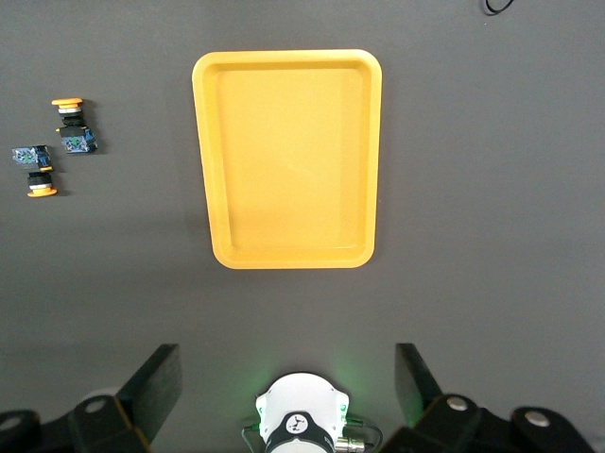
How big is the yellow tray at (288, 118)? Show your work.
Real size: about 33.1 cm
Opposite edges: (286, 51), (289, 267)
Size in pixels = sqrt((289 - 286)^2 + (267 - 51)^2) = 216 px
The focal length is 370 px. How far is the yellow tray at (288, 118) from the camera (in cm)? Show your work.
Depth = focal length * real size / size in pixels = 370 * 33.1 / 216 = 56.7 cm
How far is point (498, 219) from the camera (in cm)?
60.8
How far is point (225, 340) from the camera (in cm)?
70.5
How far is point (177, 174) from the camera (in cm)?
59.2
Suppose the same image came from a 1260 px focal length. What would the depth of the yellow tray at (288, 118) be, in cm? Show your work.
Depth = focal length * real size / size in pixels = 1260 * 33.1 / 216 = 193.1 cm
